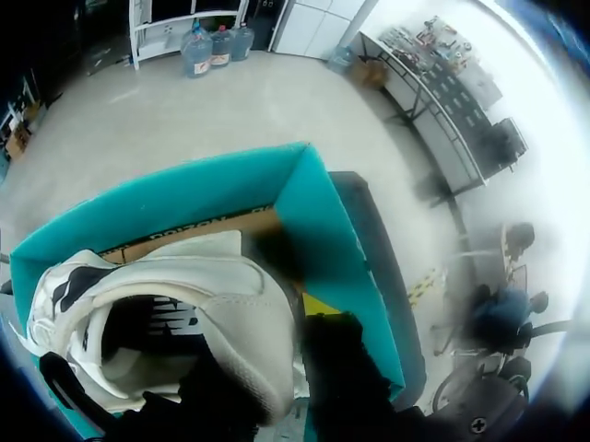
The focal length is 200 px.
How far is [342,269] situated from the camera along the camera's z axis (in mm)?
184

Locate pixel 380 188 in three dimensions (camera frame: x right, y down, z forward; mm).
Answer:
(772, -287, 1504)

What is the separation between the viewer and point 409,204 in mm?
1586

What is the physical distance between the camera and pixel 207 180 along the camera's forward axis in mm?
157

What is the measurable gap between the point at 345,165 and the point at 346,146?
21.2cm

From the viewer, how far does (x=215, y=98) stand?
4.182 ft

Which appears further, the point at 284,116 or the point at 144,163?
the point at 284,116

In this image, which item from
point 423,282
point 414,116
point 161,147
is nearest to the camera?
point 161,147

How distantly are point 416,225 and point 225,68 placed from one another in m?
2.409

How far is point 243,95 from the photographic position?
1.370 metres

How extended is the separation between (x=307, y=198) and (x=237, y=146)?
1165 mm

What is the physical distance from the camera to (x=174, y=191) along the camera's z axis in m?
0.148

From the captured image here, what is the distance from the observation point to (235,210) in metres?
0.255

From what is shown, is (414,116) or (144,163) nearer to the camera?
(144,163)

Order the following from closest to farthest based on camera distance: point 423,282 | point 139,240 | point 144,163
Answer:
1. point 139,240
2. point 144,163
3. point 423,282

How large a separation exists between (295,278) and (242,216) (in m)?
0.120

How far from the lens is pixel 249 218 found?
285 mm

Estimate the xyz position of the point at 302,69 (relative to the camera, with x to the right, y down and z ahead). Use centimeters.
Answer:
(16.3, -180.0, 177.2)

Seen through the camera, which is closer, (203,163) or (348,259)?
(203,163)

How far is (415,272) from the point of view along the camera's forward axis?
4.535 ft

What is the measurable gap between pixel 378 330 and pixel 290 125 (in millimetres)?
1522

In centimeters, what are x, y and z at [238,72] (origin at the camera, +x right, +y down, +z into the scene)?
(-50.0, -148.0, 145.4)

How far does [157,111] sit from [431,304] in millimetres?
2915
